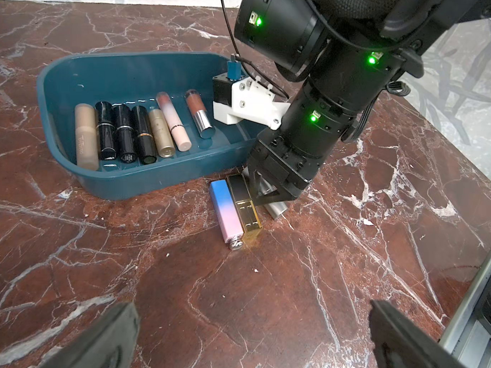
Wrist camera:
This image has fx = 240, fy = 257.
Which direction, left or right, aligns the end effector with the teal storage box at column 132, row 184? Left.
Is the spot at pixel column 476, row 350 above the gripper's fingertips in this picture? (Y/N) N.
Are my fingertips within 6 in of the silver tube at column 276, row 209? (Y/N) N
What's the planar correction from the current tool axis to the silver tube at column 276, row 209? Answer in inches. In the end effector's frame, pointing the fingers straight at the silver tube at column 276, row 209 calls for a shift of 1.3 in right and 3.2 in down.
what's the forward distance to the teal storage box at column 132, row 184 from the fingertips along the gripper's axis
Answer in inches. The teal storage box at column 132, row 184: 5.8 in.
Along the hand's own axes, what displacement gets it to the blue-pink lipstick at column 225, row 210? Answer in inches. The gripper should go 1.2 in left, 2.7 in down and 6.8 in forward.
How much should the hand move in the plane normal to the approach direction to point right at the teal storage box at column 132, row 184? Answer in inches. To line the gripper up with the teal storage box at column 132, row 184 in its own frame, it should move 4.6 in left and 1.0 in down.
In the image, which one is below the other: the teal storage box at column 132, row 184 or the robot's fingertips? The robot's fingertips appear below the teal storage box at column 132, row 184 in the image.
